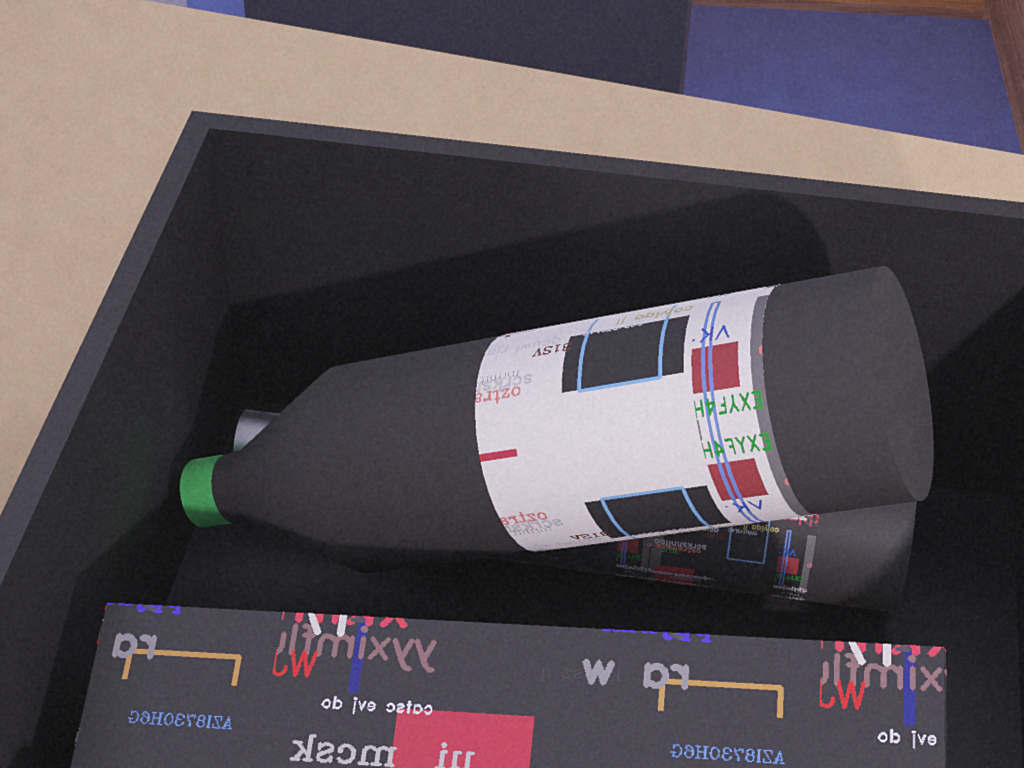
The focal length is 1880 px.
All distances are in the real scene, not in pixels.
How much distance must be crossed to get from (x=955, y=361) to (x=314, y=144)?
301 millimetres

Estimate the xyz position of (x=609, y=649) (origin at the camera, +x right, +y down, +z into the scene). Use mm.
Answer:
(34, 92, 655)

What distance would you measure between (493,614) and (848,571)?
15.9 cm

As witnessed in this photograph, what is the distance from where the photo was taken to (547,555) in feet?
2.72

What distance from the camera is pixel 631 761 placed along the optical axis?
63.5cm

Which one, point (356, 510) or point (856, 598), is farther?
point (856, 598)

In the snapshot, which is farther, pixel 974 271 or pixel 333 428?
pixel 974 271

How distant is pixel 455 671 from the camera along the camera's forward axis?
0.66 m

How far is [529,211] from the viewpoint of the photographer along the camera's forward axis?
82.4 centimetres

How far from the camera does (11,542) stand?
65.1 centimetres

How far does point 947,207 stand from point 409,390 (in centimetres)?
24.0

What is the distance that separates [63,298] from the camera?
39.09 inches

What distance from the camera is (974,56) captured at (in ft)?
8.00

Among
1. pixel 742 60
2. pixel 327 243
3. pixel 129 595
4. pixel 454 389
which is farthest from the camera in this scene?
pixel 742 60

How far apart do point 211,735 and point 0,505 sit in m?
0.28

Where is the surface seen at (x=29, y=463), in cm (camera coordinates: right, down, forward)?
(-17.4, 2.9, 67.7)

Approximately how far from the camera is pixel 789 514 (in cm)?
70.1
